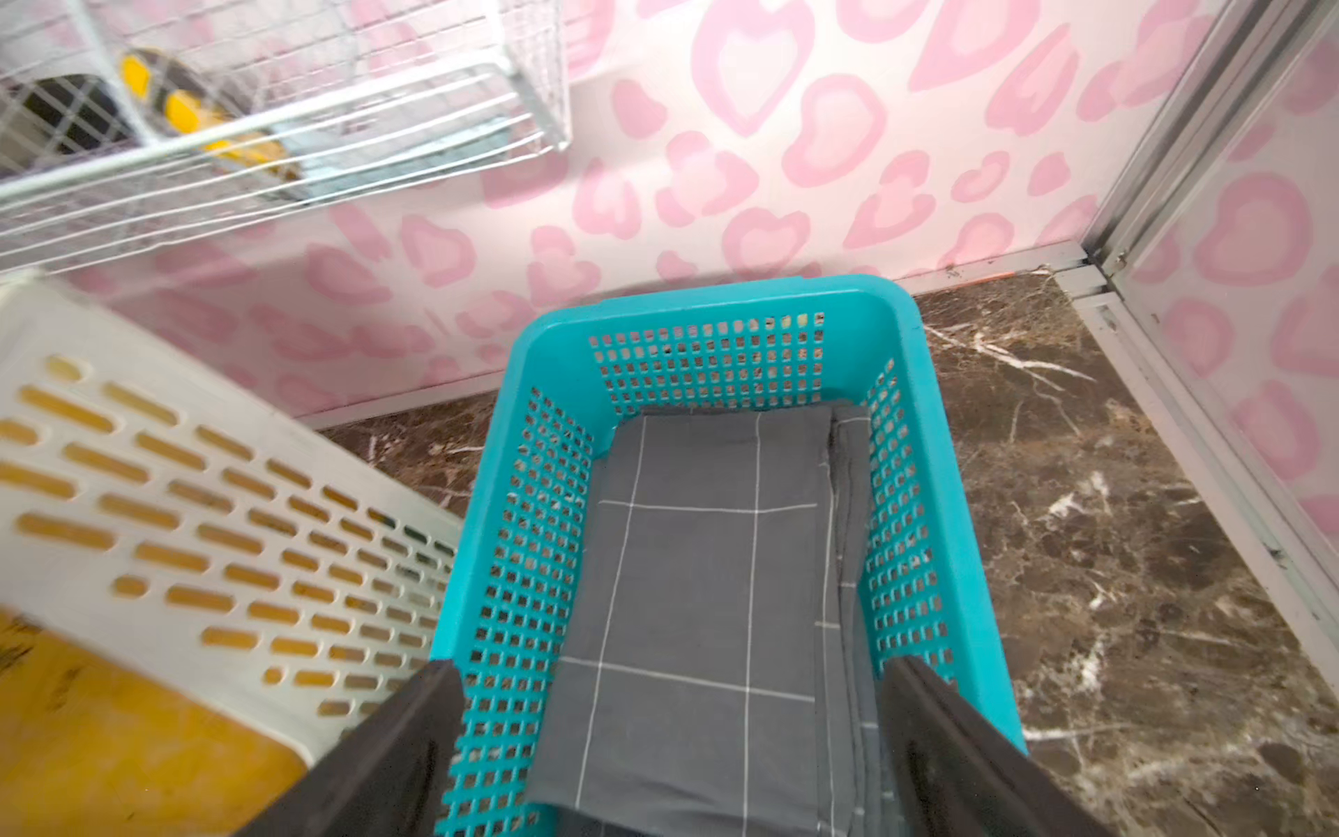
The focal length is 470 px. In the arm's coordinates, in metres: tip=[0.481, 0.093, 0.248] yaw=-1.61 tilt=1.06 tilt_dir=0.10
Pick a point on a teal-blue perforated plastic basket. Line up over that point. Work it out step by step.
Teal-blue perforated plastic basket: at (710, 301)
Where the gripper would land: (746, 728)
Error right in the image: about 0.001 m
Error up in the image: about 0.224 m
Image right, in the arm's axes = (cos(yaw), sin(yaw)) = (cos(-1.61), sin(-1.61)) = (-0.039, -0.999)
Image up, in the arm's axes = (-sin(yaw), cos(yaw)) = (0.999, -0.039)
Move = error right * image right + error up * image up = 0.001 * (-0.039, -0.999) + 0.224 * (0.999, -0.039) = (0.224, -0.010) m
New position = tip + move = (0.481, 0.093) + (0.224, -0.010) = (0.705, 0.083) m
Distance to move = sqrt(0.224^2 + (-0.010)^2) = 0.224 m
Already lined up (within 0.02 m)? 0.224 >= 0.02, so no
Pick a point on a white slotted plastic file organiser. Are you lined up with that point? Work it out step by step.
White slotted plastic file organiser: at (182, 508)
Where the gripper would land: (746, 728)
Error right in the image: about -0.213 m
Error up in the image: about 0.066 m
Image right, in the arm's axes = (cos(yaw), sin(yaw)) = (cos(-1.61), sin(-1.61)) = (-0.039, -0.999)
Image up, in the arm's axes = (-sin(yaw), cos(yaw)) = (0.999, -0.039)
Move = error right * image right + error up * image up = -0.213 * (-0.039, -0.999) + 0.066 * (0.999, -0.039) = (0.074, 0.210) m
New position = tip + move = (0.481, 0.093) + (0.074, 0.210) = (0.555, 0.303) m
Distance to move = sqrt(0.074^2 + 0.210^2) = 0.223 m
Lined up (within 0.02 m)? 0.223 >= 0.02, so no
